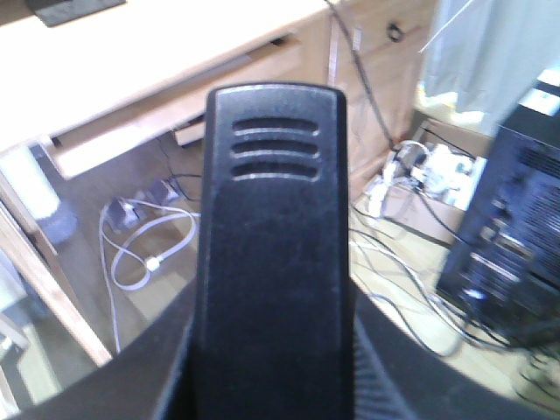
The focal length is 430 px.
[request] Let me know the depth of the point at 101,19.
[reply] 84.0 cm
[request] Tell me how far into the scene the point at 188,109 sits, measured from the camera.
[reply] 76.1 cm
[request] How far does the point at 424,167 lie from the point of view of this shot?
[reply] 135.2 cm
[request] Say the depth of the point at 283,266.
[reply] 9.3 cm
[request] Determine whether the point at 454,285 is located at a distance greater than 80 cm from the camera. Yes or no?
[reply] yes
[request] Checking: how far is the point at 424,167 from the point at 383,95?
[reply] 29.1 cm
